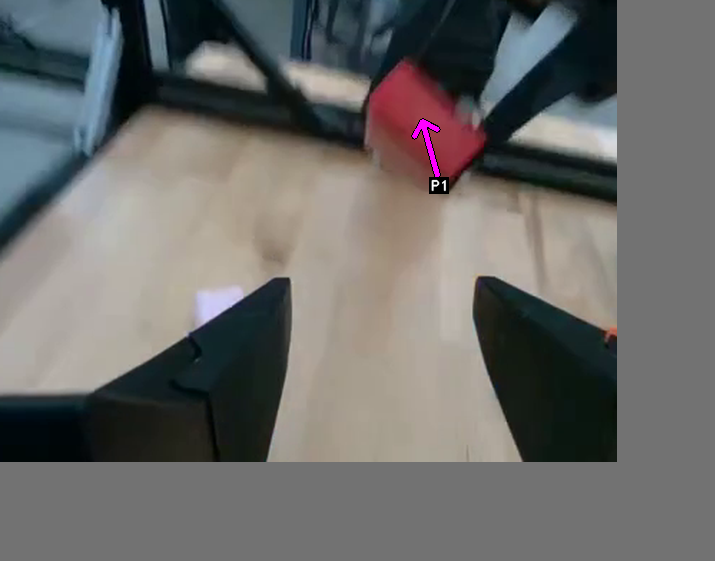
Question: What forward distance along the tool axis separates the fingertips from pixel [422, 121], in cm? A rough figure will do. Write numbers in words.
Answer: five centimetres

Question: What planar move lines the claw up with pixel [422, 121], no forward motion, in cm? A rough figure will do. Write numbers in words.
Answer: right: one centimetre / up: three centimetres

